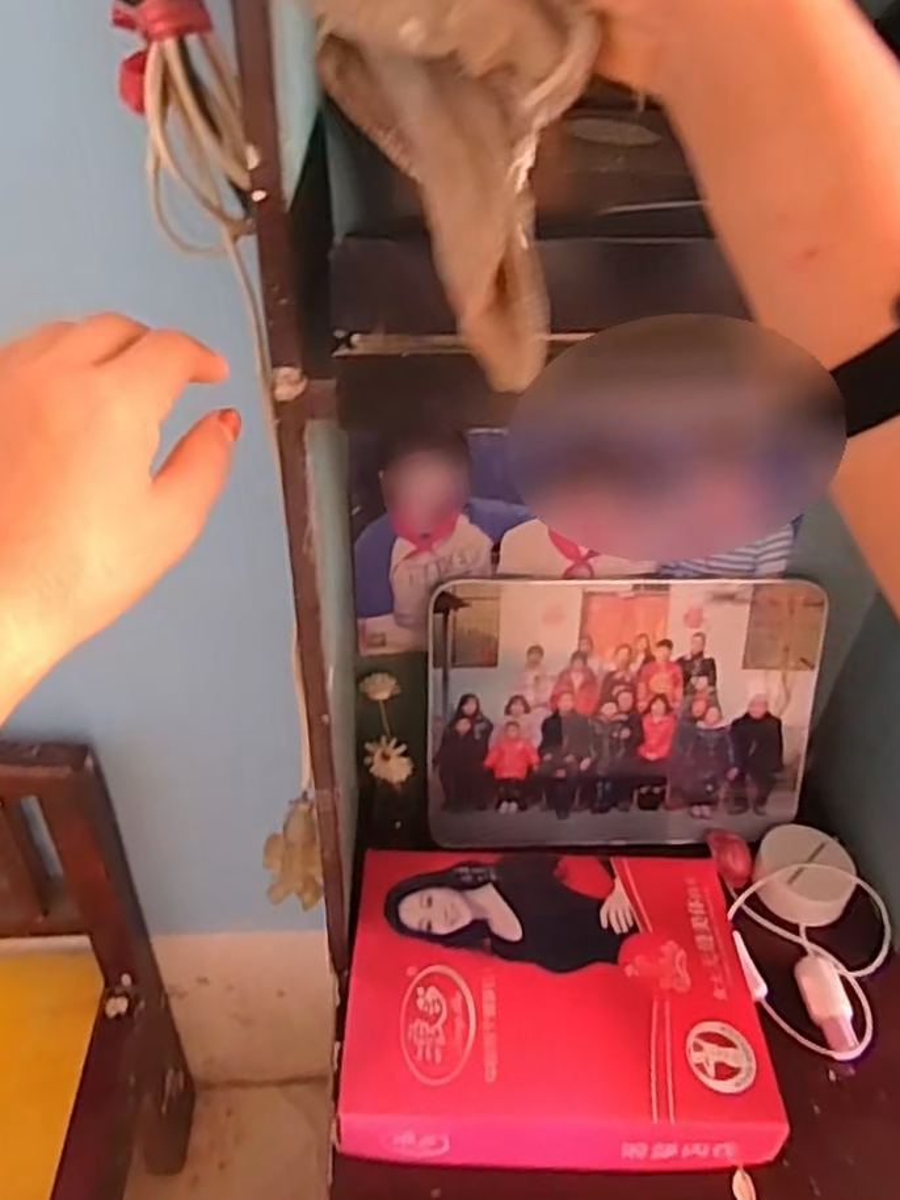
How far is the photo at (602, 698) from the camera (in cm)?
88.1
